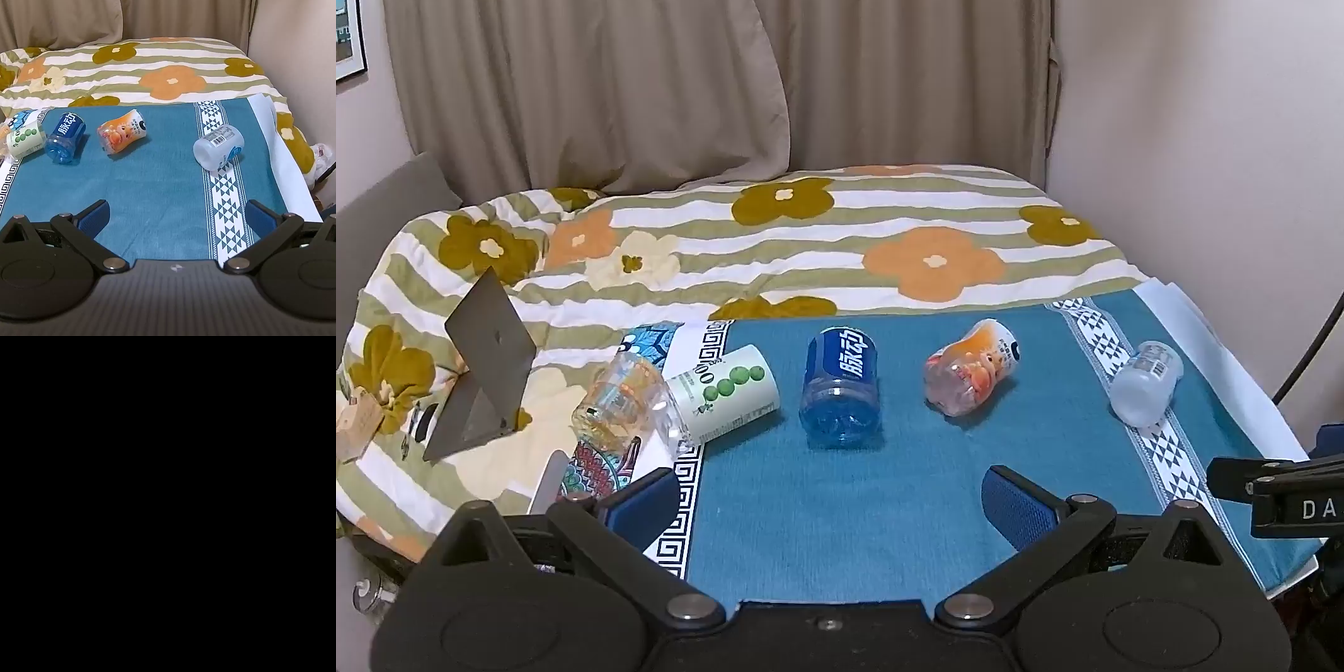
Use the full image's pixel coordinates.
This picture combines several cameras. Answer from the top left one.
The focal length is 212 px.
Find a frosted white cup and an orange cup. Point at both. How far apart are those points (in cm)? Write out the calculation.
Frosted white cup: pixel (219, 147), depth ≈ 33.8 cm
Orange cup: pixel (121, 133), depth ≈ 36.7 cm
Offset in the image plane ≈ 16.9 cm
Depth offset = 36.7 - 33.8 = 2.9 cm
Distance = √(offset in the image plane² + depth offset²) = √(16.9² + 2.9²) = 17.1 cm
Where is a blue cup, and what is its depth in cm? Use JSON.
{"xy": [66, 139], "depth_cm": 35.1}
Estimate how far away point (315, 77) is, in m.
0.735
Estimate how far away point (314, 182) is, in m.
0.587
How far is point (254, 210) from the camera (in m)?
0.120
